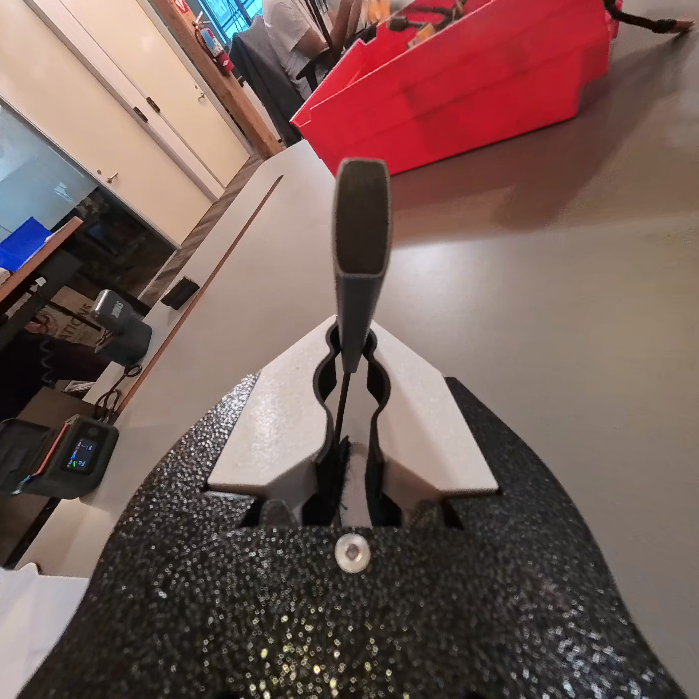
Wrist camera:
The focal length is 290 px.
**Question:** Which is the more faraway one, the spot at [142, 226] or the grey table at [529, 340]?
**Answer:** Of the spot at [142, 226] and the grey table at [529, 340], the more remote from the camera is the spot at [142, 226].

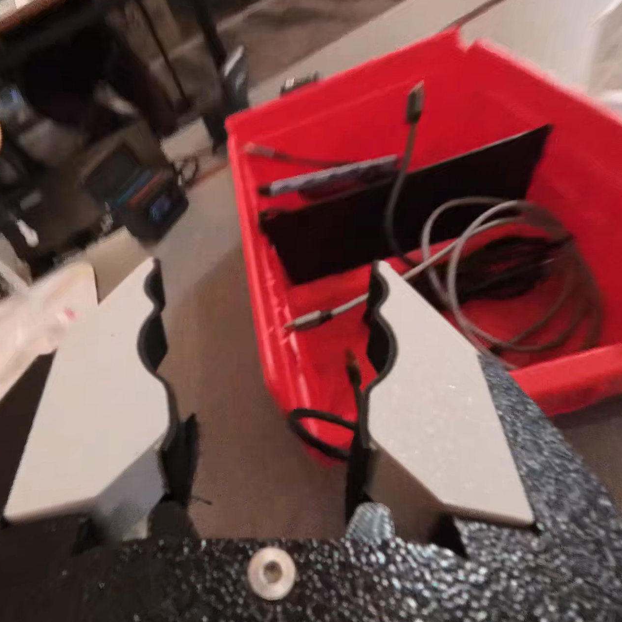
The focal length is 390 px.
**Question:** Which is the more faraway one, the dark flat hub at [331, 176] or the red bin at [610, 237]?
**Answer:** Of the dark flat hub at [331, 176] and the red bin at [610, 237], the more remote from the camera is the dark flat hub.

